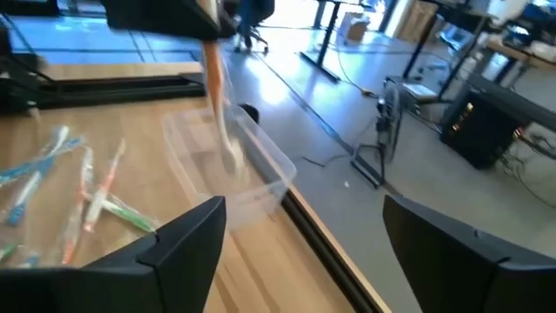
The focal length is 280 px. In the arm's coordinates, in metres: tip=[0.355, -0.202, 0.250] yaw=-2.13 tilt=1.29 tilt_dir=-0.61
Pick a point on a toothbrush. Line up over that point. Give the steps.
Toothbrush: pixel (95, 207)
Going straight down, the gripper lands: below the picture
Offset right in the picture ≈ -0.219 m
Offset up in the picture ≈ 0.177 m
Picture right, in the arm's axes = (cos(yaw), sin(yaw)) = (cos(-2.13), sin(-2.13)) = (-0.531, -0.848)
Picture up, in the arm's axes = (-sin(yaw), cos(yaw)) = (0.848, -0.531)
Move = offset right × picture right + offset up × picture up = -0.219 × (-0.531, -0.848) + 0.177 × (0.848, -0.531) = (0.266, 0.092) m
New position = tip + move = (0.355, -0.202) + (0.266, 0.092) = (0.621, -0.110) m
Distance to move = √(0.266² + 0.092²) = 0.281 m
Lined up already (within 0.02 m)? 0.281 ≥ 0.02, so no
